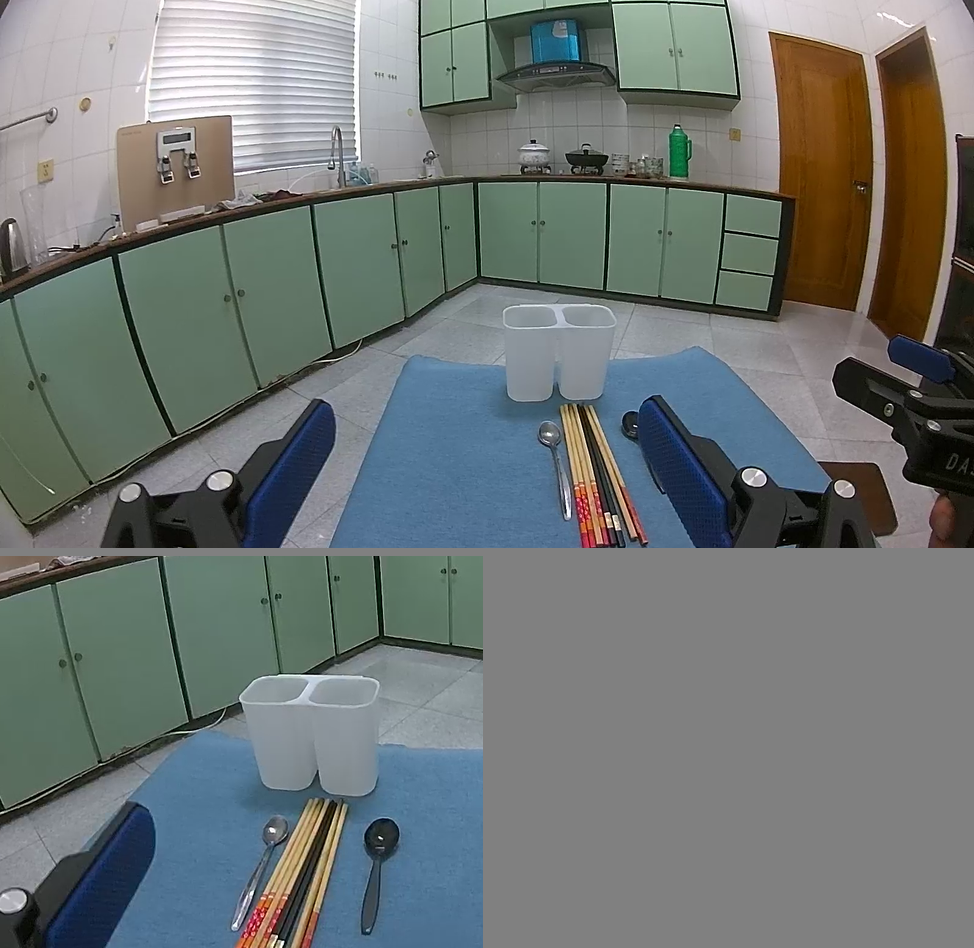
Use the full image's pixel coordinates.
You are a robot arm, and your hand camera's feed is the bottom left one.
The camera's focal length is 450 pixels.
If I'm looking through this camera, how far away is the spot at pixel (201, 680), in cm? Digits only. 185.7
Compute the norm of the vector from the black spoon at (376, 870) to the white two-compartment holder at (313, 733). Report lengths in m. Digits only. 0.165
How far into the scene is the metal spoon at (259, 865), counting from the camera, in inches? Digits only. 17.4
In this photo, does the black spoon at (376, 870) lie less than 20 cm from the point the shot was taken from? No
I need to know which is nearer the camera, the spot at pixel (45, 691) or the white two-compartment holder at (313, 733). white two-compartment holder at (313, 733)
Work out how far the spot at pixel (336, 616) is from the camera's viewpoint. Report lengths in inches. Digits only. 88.5
